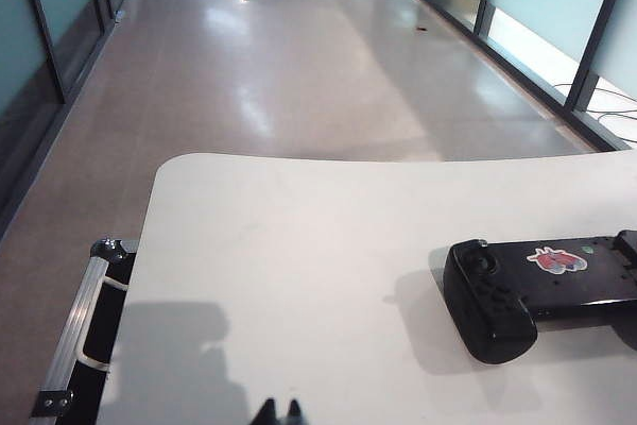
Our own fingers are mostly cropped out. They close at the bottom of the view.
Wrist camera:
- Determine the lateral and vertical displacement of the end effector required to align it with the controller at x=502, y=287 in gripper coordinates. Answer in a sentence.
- It's 145 mm right and 148 mm down in the gripper's frame.
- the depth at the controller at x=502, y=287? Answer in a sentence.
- That's 379 mm.
